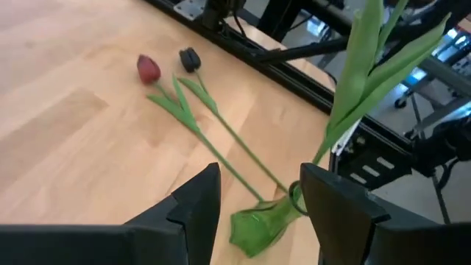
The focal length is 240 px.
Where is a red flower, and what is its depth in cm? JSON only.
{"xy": [147, 69], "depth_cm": 38.1}
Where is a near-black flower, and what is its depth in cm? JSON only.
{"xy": [190, 59], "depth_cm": 44.5}
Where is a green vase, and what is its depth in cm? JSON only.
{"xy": [257, 228], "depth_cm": 30.4}
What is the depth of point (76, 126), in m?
0.311
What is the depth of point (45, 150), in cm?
27.9
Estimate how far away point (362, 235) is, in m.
0.060
